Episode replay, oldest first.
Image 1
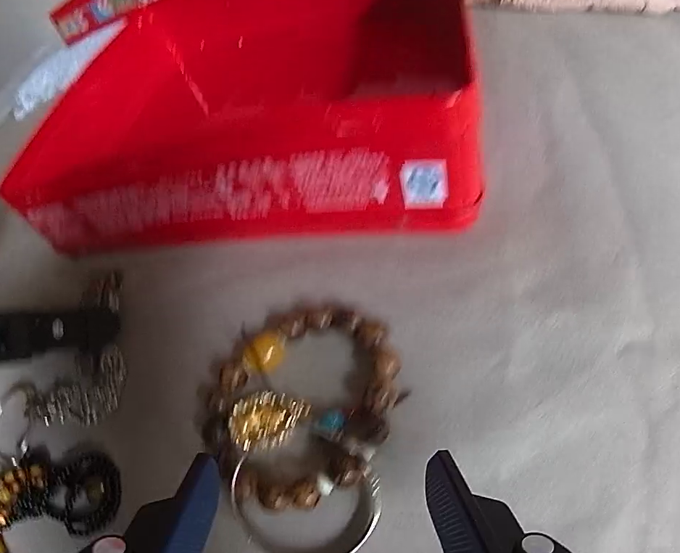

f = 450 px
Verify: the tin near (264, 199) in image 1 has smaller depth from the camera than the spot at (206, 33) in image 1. Yes.
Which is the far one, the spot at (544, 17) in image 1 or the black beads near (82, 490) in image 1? From the camera's viewpoint, the farther of the spot at (544, 17) in image 1 and the black beads near (82, 490) in image 1 is the spot at (544, 17) in image 1.
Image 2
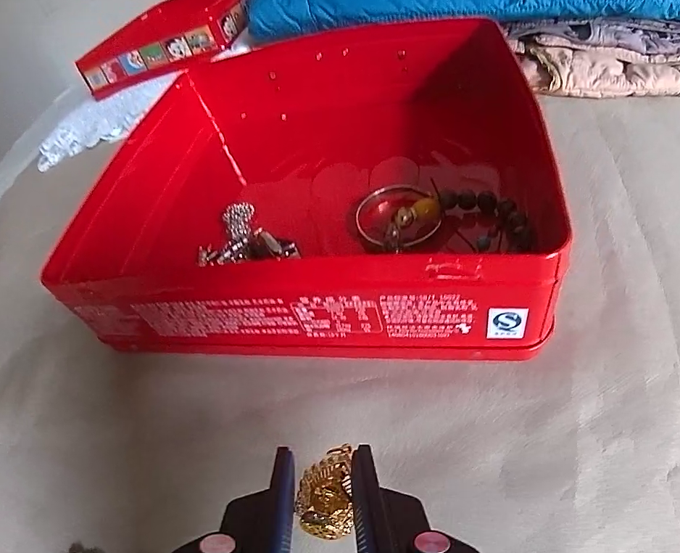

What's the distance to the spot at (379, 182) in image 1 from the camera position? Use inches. The distance from the camera to the spot at (379, 182) in image 1 is 6.6 in.
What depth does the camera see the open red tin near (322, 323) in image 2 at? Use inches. Along the camera's viewing axis, the open red tin near (322, 323) in image 2 is 7.2 in out.
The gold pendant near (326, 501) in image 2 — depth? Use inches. The gold pendant near (326, 501) in image 2 appears at a camera distance of 4.4 in.
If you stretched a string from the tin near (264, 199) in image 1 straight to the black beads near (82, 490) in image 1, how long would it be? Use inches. Measured point to point, the tin near (264, 199) in image 1 and the black beads near (82, 490) in image 1 are 6.0 in apart.
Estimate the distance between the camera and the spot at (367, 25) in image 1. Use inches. The distance from the camera to the spot at (367, 25) in image 1 is 12.3 in.
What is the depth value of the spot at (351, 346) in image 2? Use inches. Measured from the camera, the spot at (351, 346) in image 2 is 7.6 in away.
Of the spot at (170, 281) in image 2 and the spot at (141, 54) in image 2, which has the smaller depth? Comparing the spot at (170, 281) in image 2 with the spot at (141, 54) in image 2, the nearer to the camera is the spot at (170, 281) in image 2.
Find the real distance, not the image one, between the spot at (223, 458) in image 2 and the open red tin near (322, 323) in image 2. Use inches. A straight line from the spot at (223, 458) in image 2 to the open red tin near (322, 323) in image 2 would be 3.0 in long.
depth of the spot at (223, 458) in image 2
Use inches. In camera coordinates, the spot at (223, 458) in image 2 has a depth of 7.3 in.
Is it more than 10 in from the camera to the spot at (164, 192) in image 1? No.
